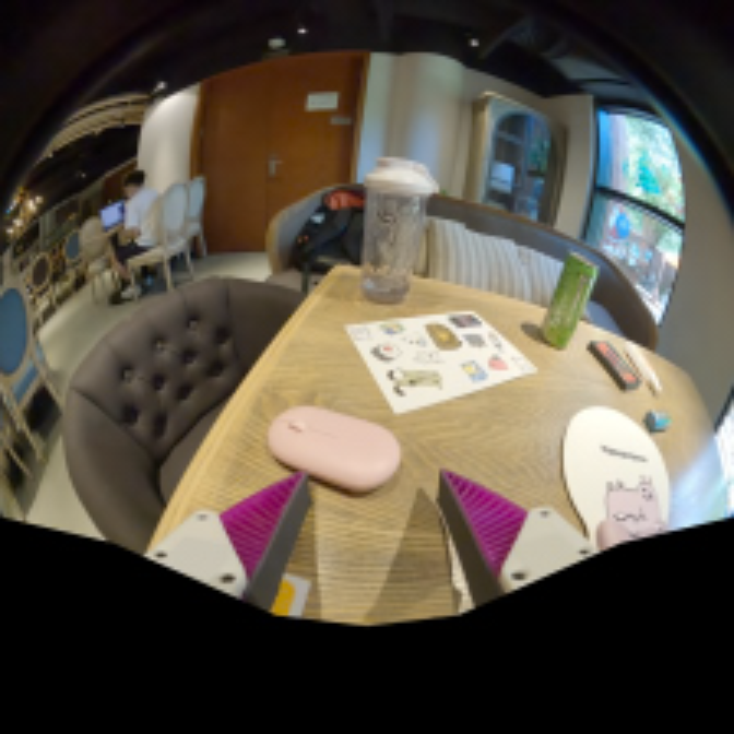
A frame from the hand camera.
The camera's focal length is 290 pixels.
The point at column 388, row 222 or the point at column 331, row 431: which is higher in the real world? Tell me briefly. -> It's the point at column 388, row 222.
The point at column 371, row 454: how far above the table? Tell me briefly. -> It's 1.0 inches up.
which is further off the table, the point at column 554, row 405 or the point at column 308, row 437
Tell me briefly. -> It's the point at column 308, row 437.
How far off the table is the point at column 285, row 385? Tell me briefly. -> Its height is 0.0 inches.
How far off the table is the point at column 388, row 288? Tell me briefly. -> It's 1.1 inches up.
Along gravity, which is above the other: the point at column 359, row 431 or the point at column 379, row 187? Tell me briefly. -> It's the point at column 379, row 187.
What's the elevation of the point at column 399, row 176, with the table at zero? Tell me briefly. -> Its height is 7.5 inches.
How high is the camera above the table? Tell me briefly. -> The camera is at 7.8 inches.
